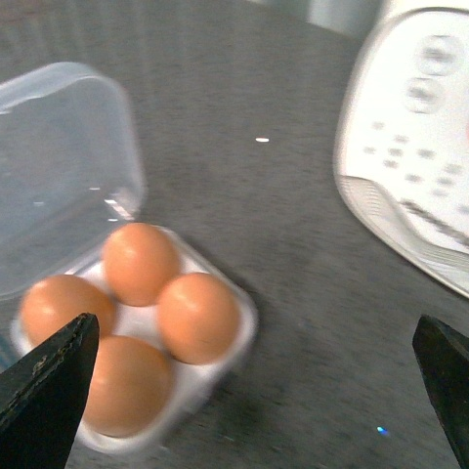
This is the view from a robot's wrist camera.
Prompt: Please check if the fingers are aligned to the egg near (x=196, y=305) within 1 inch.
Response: no

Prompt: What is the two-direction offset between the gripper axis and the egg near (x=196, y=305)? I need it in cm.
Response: 1.8 centimetres to the left, then 4.7 centimetres down

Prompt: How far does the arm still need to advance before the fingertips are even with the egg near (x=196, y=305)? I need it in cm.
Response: 6.5 centimetres

